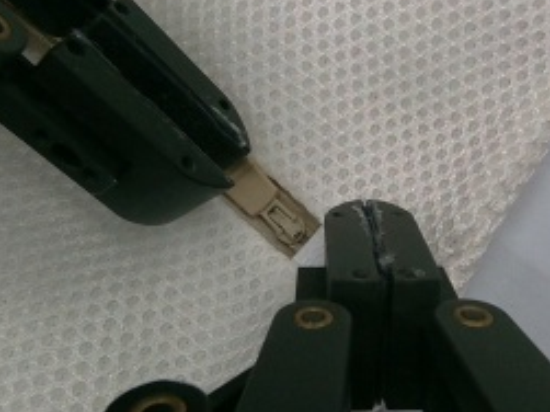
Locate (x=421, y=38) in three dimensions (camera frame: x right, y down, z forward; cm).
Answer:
(3.6, -4.1, 11.4)

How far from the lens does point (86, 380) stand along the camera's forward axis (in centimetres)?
10.4

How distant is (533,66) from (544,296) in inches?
2.08

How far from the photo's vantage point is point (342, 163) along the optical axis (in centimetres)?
11.0

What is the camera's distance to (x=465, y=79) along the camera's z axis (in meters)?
0.109

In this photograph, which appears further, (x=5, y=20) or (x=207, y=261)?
(x=207, y=261)

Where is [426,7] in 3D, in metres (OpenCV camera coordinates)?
(0.037, -0.049, 0.115)

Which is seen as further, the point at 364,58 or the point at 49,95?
the point at 364,58

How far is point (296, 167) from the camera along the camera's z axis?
11.2 cm

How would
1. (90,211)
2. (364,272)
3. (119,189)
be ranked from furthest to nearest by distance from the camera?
(90,211), (119,189), (364,272)

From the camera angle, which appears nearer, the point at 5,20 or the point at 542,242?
the point at 5,20

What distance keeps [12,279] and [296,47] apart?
0.087 metres

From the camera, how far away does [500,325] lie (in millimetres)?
60

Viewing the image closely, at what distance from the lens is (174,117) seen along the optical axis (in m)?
0.113

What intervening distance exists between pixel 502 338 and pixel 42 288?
10.1cm

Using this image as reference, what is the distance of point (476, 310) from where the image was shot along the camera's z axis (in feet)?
0.209

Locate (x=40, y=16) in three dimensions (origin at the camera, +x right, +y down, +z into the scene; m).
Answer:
(-0.049, -0.040, 0.109)

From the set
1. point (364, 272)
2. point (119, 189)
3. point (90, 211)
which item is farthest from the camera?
point (90, 211)

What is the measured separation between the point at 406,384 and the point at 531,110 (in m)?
0.069

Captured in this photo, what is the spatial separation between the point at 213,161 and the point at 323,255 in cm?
3.2

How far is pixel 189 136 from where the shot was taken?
11.4 centimetres

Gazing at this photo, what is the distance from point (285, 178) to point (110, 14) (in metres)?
0.051

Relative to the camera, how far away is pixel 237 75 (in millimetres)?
124
